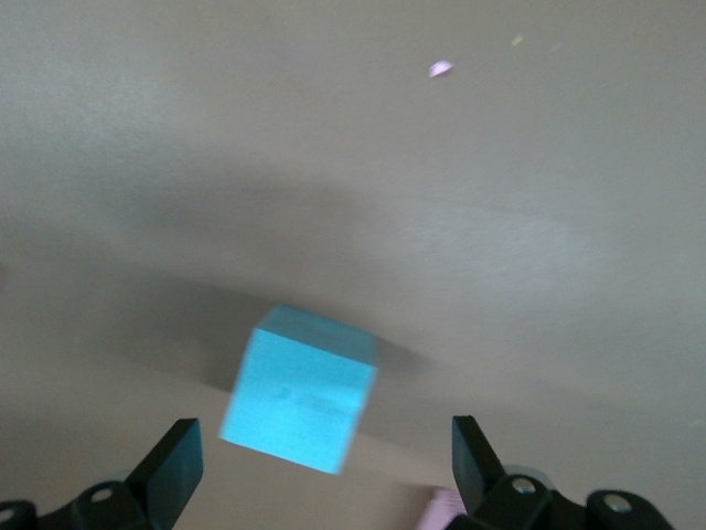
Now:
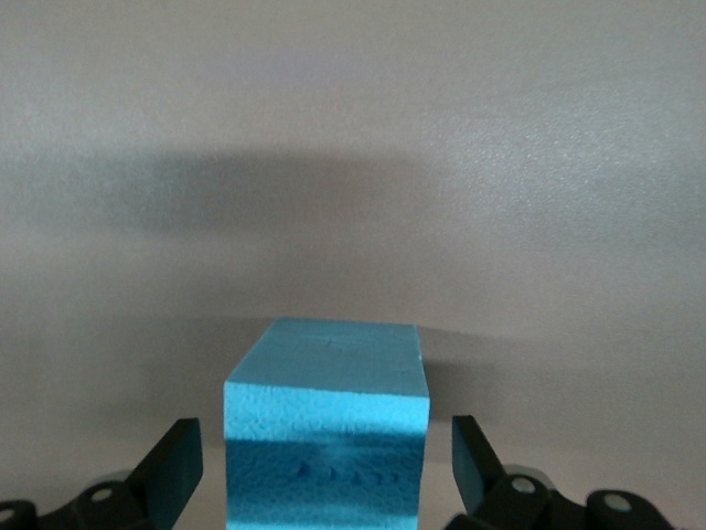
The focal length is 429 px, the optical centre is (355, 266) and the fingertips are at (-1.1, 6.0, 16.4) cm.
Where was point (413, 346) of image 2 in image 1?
[369, 340]
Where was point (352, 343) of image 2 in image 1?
[330, 330]
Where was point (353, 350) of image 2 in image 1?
[331, 334]
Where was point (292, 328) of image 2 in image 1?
[290, 312]
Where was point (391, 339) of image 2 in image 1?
[355, 335]
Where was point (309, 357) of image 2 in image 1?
[303, 329]
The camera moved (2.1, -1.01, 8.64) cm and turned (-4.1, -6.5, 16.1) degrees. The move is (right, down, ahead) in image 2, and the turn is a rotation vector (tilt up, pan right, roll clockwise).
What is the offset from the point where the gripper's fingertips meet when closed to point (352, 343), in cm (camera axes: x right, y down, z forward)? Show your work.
Same point in image 1: (330, 330)
Lens distortion: small
Corrected for the turn = (330, 330) rotated by (4.1, 6.5, -16.1) degrees = (392, 297)
Disparity in y = 297 - 343 = -46 px
Pixels from centre = 297 - 266 = 31 px
Depth = (focal length * move down - pixels from centre * move ahead) / disparity = (429 * (-1.01) - 31 * 8.64) / (-46) = (-433.29 - 267.84) / (-46) = -701.13 / (-46) = 15.2 cm
Right of the camera = (x - centre x) * depth / focal length = (352 - 355) * 15.2 / 429 = -0.1 cm
Down from the camera = (y - centre y) * depth / focal length = (343 - 266) * 15.2 / 429 = 2.7 cm
Offset = (right, down, depth) - fingertips = (-0.1, 2.7, 15.2) - (-1.1, 6.0, 16.4) = (1.0, -3.3, -1.2) cm
Between the fingers? no
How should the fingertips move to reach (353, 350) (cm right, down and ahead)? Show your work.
Same point in image 1: (331, 334)
Lens distortion: small
Corrected for the turn = (331, 334) rotated by (4.1, 6.5, -16.1) degrees = (395, 300)
Disparity in y = 300 - 350 = -50 px
Pixels from centre = 300 - 266 = 34 px
Depth = (focal length * move down - pixels from centre * move ahead) / disparity = (429 * (-1.01) - 34 * 8.64) / (-50) = (-433.29 - 293.76) / (-50) = -727.05 / (-50) = 14.5 cm
Right of the camera = (x - centre x) * depth / focal length = (353 - 355) * 14.5 / 429 = -0.1 cm
Down from the camera = (y - centre y) * depth / focal length = (350 - 266) * 14.5 / 429 = 2.8 cm
Offset = (right, down, depth) - fingertips = (-0.1, 2.8, 14.5) - (-1.1, 6.0, 16.4) = (1.0, -3.2, -1.9) cm
Between the fingers? no
